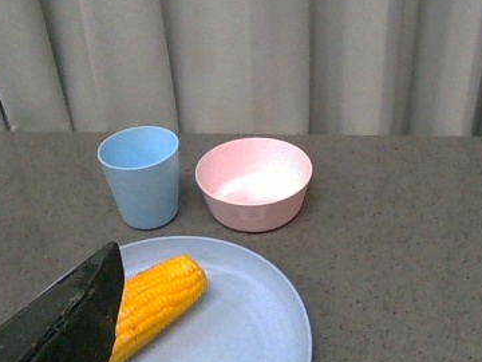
Question: If the gripper moved sideways into the corn located at [158, 294], which side of the gripper, right or left, would lead into the contact, as the camera sees it?
Answer: Left.

Question: Of the gripper's left or right sides in the wrist camera view, which one has the corn located at [158, 294]?
Answer: Left.

